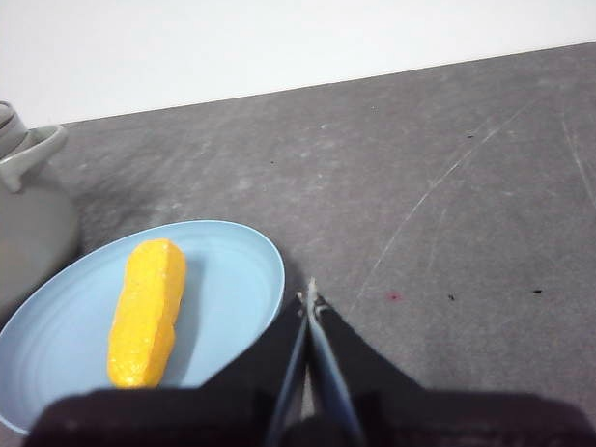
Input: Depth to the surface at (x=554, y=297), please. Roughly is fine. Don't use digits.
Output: Ten inches.
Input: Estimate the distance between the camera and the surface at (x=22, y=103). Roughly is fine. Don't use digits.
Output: Thirty-two inches.
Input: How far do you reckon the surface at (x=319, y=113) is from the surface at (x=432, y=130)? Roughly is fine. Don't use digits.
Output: Seven inches.
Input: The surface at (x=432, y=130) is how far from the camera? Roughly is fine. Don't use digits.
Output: Twenty inches.
